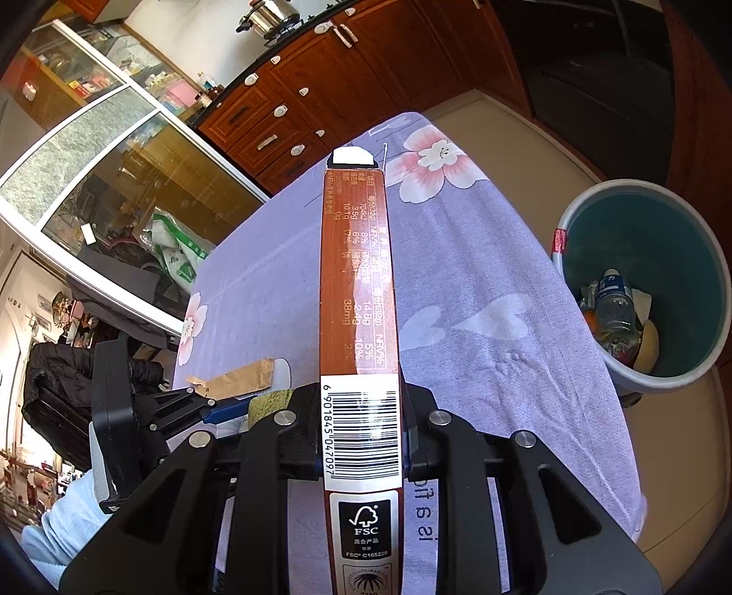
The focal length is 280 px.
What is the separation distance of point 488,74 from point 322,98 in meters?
0.757

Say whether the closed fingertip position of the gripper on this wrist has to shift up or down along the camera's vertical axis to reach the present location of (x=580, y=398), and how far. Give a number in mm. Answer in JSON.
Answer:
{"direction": "down", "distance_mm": 28}

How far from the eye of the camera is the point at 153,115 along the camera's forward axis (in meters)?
0.839

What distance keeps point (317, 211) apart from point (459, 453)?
381 millimetres

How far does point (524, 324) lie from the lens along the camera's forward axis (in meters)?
0.173

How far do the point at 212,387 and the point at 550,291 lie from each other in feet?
1.340

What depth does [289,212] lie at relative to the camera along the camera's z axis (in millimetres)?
445

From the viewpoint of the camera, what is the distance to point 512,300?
186 millimetres

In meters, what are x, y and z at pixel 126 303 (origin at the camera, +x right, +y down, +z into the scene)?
(-0.651, 0.023, 0.580)

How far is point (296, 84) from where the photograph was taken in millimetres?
997

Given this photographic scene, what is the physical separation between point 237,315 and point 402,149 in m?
0.337

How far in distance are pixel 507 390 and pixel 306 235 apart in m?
0.313

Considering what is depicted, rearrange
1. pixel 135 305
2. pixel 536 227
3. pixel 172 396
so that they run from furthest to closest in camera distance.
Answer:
pixel 536 227 → pixel 135 305 → pixel 172 396

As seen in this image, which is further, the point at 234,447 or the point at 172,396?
the point at 172,396

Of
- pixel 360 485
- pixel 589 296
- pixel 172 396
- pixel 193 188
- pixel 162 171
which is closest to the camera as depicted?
pixel 360 485

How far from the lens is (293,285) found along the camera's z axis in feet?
1.122

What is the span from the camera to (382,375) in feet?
0.239

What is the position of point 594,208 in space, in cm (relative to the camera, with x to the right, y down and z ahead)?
(27.0, -10.0, 23.3)

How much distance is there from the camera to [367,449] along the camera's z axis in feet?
0.216

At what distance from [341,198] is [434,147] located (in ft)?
0.951

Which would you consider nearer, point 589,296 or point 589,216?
point 589,216

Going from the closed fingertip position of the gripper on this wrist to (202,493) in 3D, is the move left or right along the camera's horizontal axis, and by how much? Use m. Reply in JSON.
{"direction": "left", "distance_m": 0.040}

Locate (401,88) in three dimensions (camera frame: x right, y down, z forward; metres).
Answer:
(0.188, -0.976, 1.062)

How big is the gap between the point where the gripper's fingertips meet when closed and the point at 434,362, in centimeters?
8.8

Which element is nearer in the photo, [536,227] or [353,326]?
[353,326]

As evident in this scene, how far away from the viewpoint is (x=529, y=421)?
0.465ft

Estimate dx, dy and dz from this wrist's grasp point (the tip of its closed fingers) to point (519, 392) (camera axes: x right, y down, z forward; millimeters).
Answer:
(101, 27, 25)
